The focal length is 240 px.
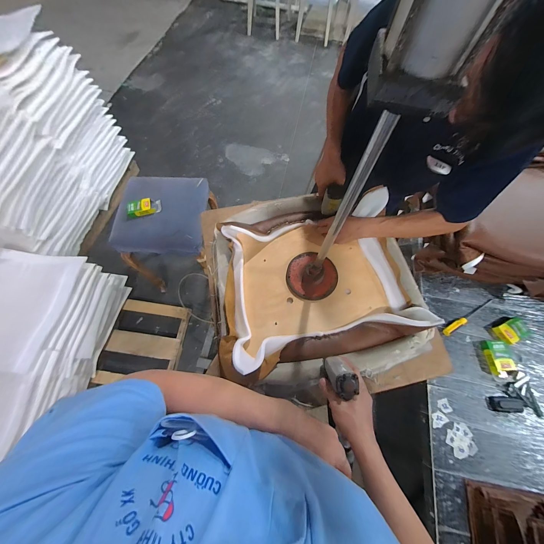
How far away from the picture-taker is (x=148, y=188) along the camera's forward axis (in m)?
1.235

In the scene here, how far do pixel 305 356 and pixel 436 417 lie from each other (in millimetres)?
648

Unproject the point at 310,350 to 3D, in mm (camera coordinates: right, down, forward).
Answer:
(98, 201, 617)

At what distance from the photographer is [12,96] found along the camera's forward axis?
46.25 inches

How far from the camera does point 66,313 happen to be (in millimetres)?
1248

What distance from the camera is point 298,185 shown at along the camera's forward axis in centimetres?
224.7

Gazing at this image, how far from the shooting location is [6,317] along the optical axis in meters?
1.274

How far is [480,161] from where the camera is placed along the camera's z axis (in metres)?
0.505

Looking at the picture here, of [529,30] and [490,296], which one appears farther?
[490,296]

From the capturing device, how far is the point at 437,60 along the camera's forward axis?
0.627ft

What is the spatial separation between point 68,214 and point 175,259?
2.393ft

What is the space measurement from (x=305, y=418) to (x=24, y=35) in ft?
7.312

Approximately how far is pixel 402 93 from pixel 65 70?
207.3 centimetres

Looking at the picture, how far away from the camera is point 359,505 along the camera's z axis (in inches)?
9.87

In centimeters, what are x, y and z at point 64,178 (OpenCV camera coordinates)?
(-131.3, -59.4, 152.8)

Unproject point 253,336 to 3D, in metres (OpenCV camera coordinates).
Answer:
(-0.048, 0.172, 0.641)

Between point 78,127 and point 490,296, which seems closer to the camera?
point 490,296

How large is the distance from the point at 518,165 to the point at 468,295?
0.748 metres

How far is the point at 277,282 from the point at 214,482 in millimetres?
516

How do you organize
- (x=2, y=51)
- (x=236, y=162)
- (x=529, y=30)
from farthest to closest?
1. (x=236, y=162)
2. (x=2, y=51)
3. (x=529, y=30)

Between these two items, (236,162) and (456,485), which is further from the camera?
(236,162)

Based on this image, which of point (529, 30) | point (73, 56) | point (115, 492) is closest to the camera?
point (115, 492)

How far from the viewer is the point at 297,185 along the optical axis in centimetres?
224.6
